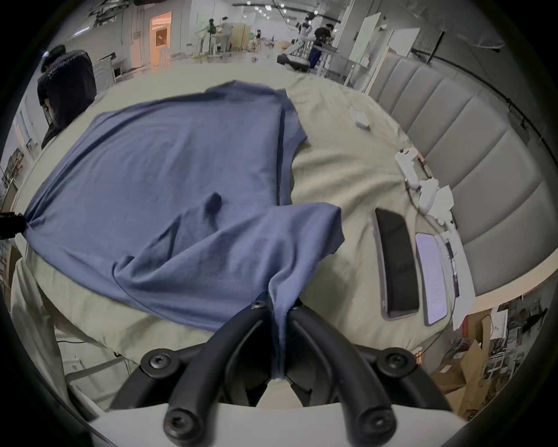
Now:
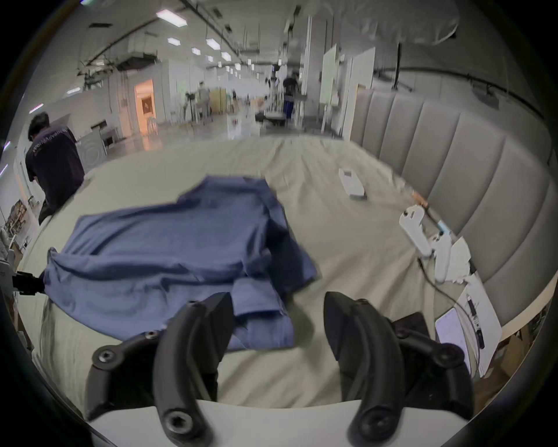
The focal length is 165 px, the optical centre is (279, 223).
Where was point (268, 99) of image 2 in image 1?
[294, 44]
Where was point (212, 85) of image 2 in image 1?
[236, 22]
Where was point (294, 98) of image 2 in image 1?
[323, 49]
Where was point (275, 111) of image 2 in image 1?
[300, 57]
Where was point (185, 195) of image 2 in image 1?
[211, 89]
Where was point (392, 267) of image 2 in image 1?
[381, 176]
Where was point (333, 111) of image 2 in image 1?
[359, 72]
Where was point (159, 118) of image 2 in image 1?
[173, 49]
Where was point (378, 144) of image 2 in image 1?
[392, 103]
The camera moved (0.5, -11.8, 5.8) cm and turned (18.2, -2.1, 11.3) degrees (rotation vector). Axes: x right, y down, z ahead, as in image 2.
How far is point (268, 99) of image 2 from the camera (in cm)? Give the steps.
Same point in image 1: (294, 44)
Lens distortion: too large to triangulate
Estimated depth ≈ 302.4 cm
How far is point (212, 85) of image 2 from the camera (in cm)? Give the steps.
Same point in image 1: (236, 22)
Lens distortion: too large to triangulate
Estimated depth ≈ 446.1 cm
